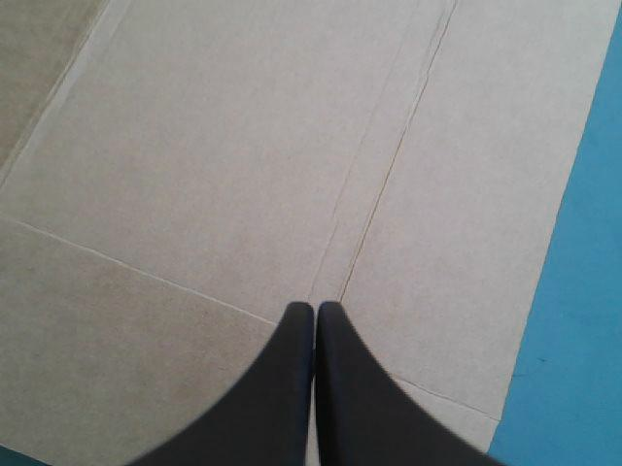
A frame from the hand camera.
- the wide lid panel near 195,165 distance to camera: 262 millimeters
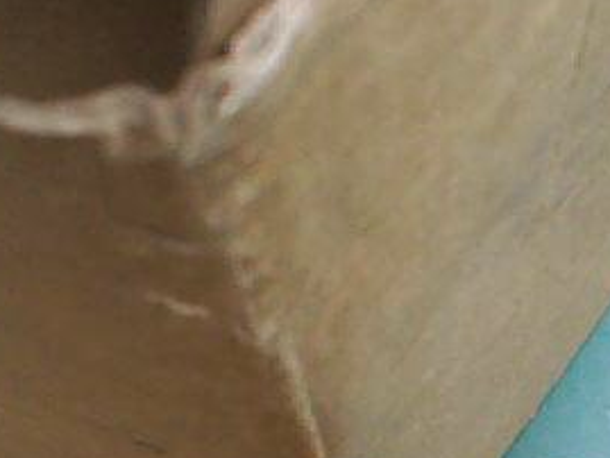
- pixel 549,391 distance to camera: 237 millimeters
